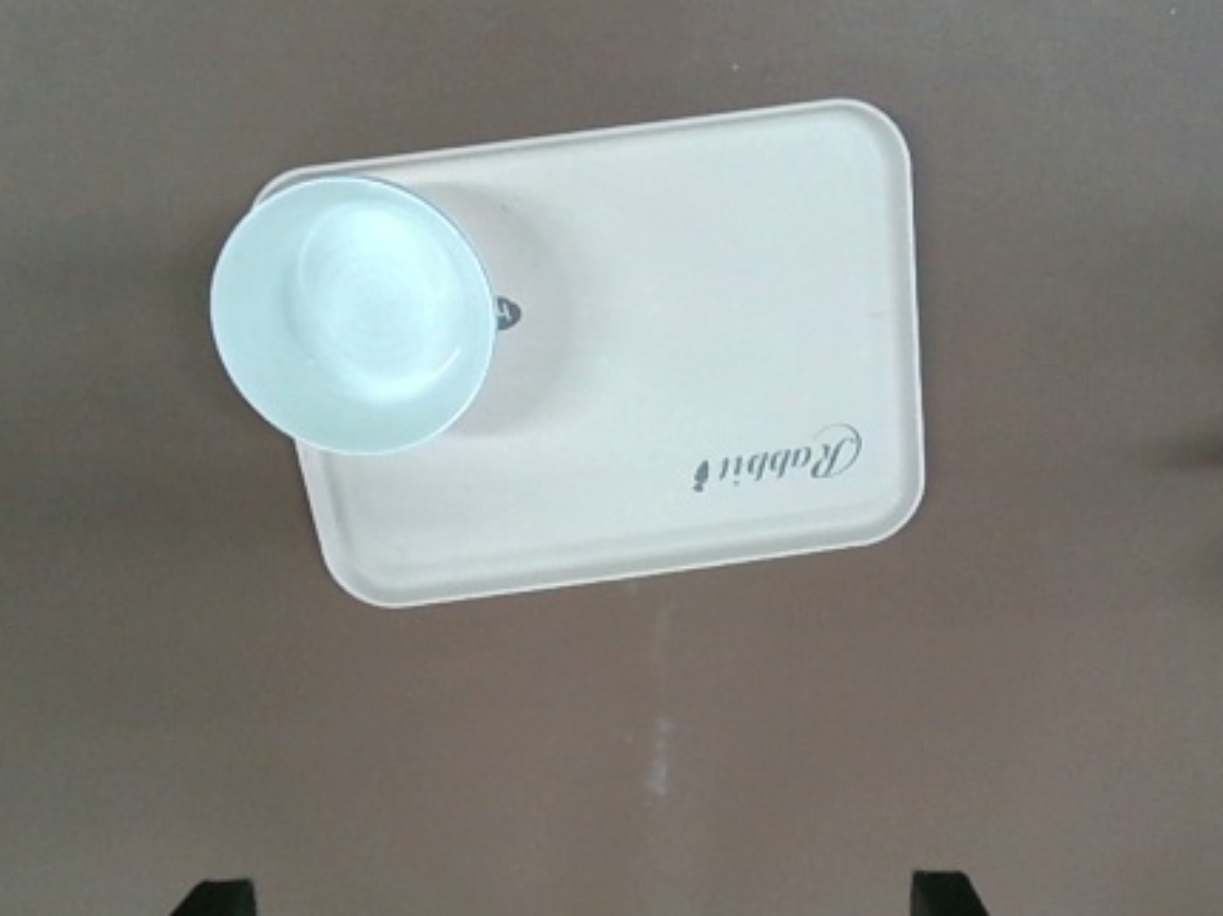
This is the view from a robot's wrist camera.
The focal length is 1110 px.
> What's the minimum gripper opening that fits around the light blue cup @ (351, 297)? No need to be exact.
~12 cm
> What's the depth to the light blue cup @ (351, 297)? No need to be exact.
~50 cm
